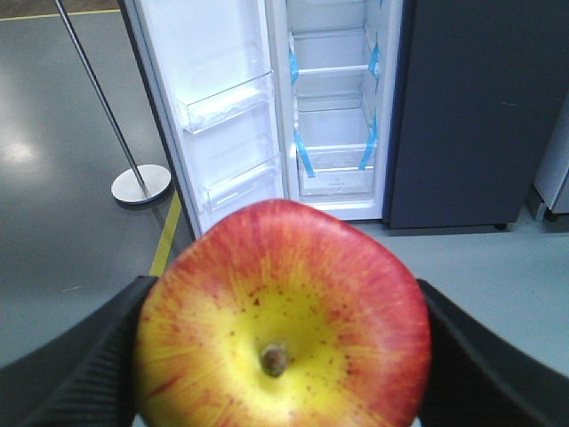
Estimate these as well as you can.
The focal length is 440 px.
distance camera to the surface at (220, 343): 0.091 m
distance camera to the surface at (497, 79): 1.286 m
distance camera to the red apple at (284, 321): 0.096 m
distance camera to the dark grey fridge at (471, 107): 1.345 m
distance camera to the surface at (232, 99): 1.186 m
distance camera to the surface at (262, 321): 0.095 m
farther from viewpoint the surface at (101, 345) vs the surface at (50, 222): The surface at (50, 222)
